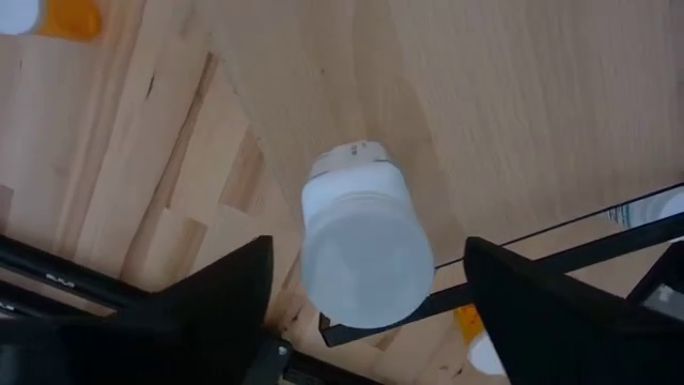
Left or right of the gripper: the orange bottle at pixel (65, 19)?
Left.

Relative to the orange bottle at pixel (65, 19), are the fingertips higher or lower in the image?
Lower.

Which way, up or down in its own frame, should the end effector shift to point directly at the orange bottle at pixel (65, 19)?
Up.

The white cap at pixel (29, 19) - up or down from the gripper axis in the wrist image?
Up.

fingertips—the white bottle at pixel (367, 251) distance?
0.014 m.

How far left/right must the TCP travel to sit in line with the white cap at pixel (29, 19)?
Left: 0.222 m.

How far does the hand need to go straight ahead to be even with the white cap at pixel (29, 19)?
0.159 m.

